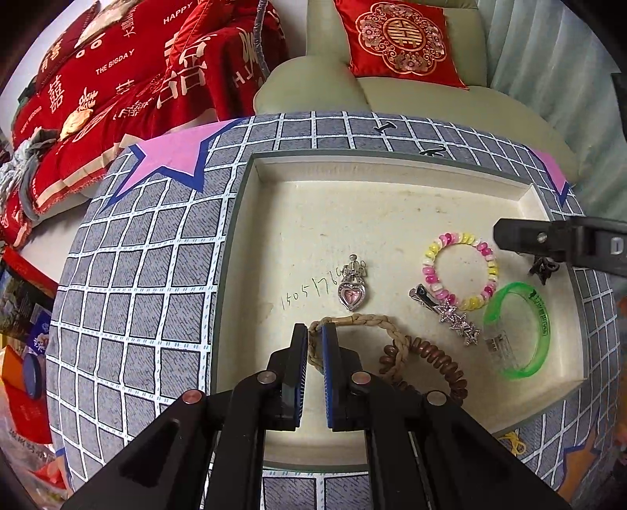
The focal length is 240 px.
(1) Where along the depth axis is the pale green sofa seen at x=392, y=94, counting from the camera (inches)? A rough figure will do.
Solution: 19 in
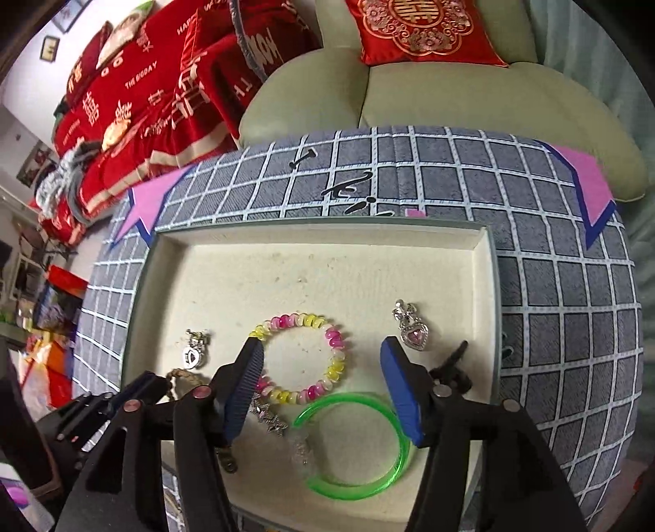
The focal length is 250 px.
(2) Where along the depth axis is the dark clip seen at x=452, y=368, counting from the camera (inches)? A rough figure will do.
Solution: 5 in
